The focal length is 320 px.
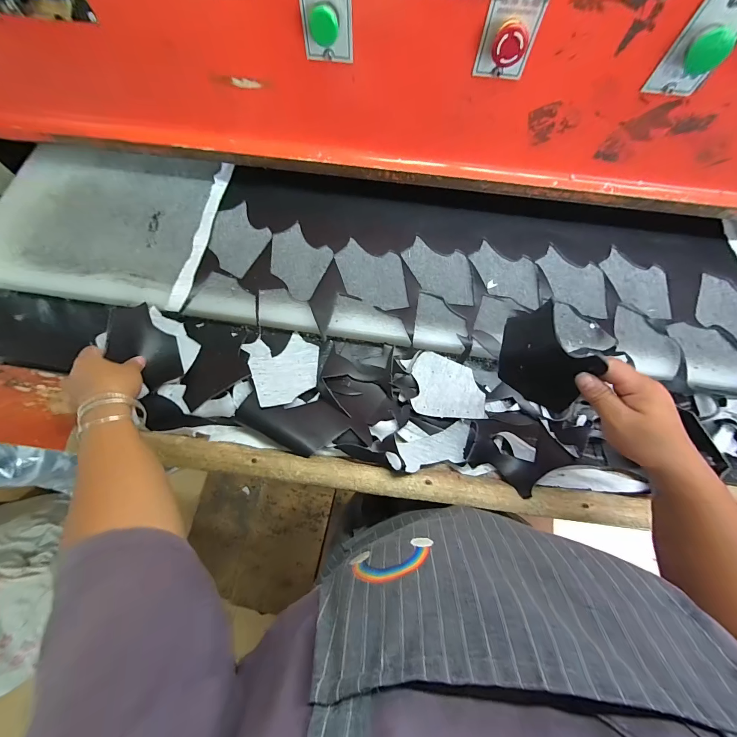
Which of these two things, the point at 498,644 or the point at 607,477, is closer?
the point at 498,644

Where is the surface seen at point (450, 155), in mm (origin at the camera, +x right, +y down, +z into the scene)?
(127, -332, 503)

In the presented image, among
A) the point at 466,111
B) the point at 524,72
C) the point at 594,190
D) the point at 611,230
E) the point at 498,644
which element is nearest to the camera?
the point at 498,644

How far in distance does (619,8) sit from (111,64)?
630 millimetres

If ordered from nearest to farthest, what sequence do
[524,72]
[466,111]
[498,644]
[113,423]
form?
[498,644], [113,423], [524,72], [466,111]

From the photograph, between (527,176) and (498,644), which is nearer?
(498,644)

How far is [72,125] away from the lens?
53.3cm

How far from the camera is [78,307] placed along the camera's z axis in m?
0.561

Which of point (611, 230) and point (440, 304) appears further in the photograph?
point (611, 230)

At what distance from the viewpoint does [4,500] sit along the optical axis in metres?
1.123

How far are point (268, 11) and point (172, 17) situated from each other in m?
0.120

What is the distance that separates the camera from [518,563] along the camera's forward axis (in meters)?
0.226

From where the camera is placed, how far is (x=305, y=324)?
514 millimetres

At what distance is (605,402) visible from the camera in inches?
12.57

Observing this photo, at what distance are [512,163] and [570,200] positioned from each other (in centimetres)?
12.0

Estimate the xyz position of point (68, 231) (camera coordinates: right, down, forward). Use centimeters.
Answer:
(-51.3, -23.4, 55.1)

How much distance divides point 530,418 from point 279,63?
0.608m

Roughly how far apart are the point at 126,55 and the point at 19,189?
354 mm

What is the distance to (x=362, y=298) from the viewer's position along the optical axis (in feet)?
1.720

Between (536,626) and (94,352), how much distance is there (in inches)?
21.42

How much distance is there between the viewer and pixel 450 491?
411 millimetres

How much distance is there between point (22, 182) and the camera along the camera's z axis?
587mm

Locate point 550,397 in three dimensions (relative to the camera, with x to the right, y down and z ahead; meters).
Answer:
(0.212, 0.034, 0.374)
